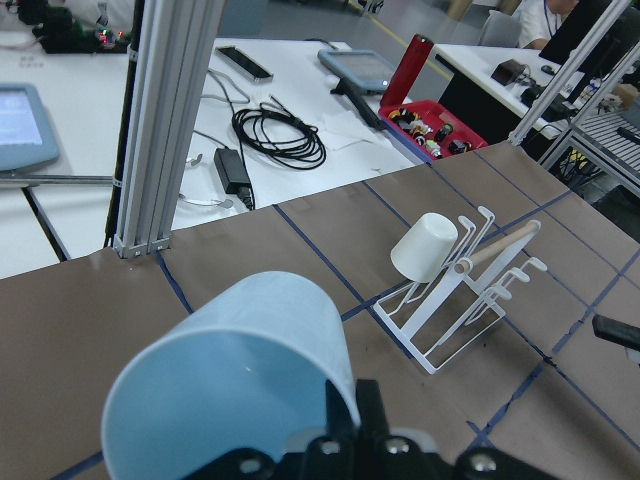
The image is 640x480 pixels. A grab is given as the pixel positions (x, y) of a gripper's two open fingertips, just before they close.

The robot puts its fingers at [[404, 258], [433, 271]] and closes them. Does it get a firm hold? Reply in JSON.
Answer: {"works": false, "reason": "misses"}

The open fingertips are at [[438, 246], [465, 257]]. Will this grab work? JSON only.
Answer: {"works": false, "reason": "misses"}

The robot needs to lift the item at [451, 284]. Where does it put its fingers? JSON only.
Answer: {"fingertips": [[440, 264], [467, 287]]}

